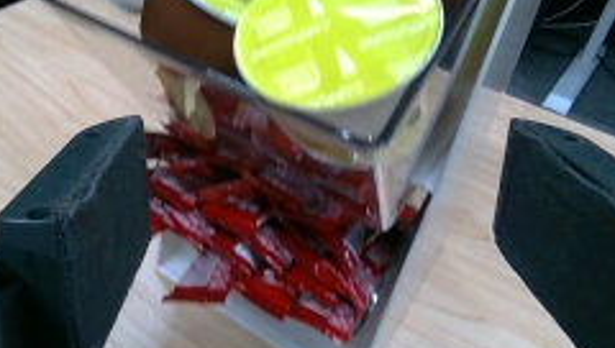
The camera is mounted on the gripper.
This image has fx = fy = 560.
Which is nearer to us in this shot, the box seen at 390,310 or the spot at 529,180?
spot at 529,180
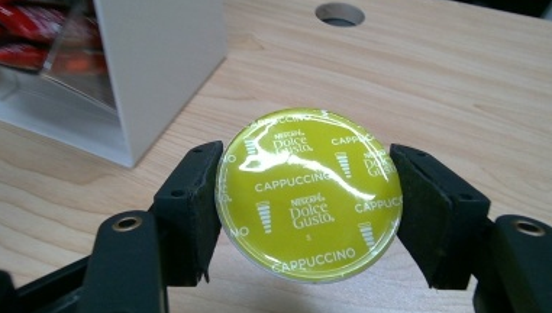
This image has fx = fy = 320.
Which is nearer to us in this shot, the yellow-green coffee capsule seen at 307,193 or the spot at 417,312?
yellow-green coffee capsule seen at 307,193
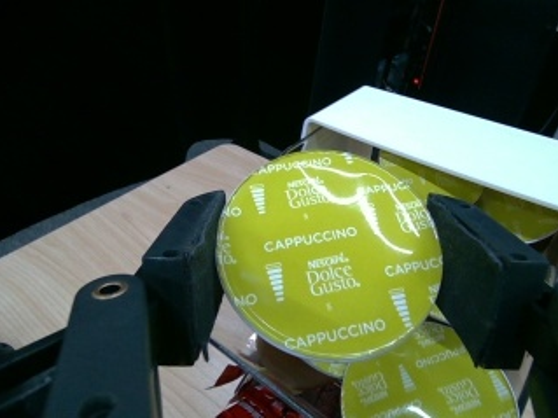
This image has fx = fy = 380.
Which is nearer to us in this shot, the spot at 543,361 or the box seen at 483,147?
spot at 543,361
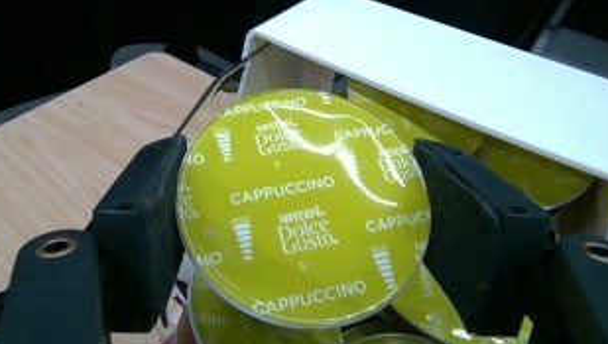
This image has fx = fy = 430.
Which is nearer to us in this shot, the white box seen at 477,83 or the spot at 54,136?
white box seen at 477,83
